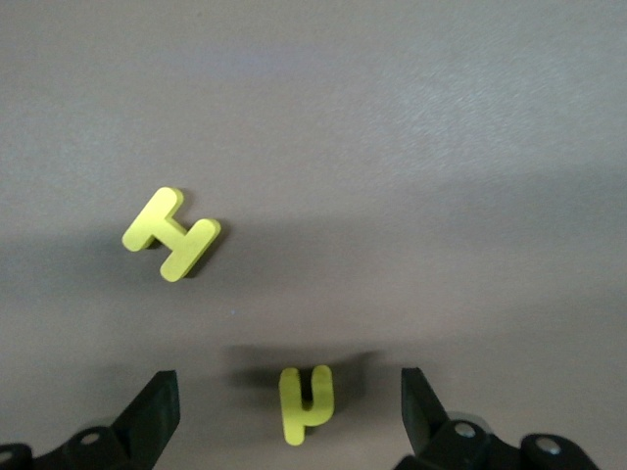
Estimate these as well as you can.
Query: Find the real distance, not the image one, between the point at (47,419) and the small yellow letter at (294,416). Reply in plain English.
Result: The real-world distance between the point at (47,419) and the small yellow letter at (294,416) is approximately 4.7 inches.
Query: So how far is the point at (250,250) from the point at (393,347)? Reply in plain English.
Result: The Euclidean distance from the point at (250,250) to the point at (393,347) measures 3.1 inches.
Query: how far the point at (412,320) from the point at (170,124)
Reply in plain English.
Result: As the crow flies, the point at (412,320) to the point at (170,124) is 5.3 inches.
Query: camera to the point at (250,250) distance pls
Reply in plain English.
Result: The point at (250,250) appears at a camera distance of 6.5 inches.
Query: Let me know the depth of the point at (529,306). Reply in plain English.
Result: In this image, the depth of the point at (529,306) is roughly 6.6 inches.
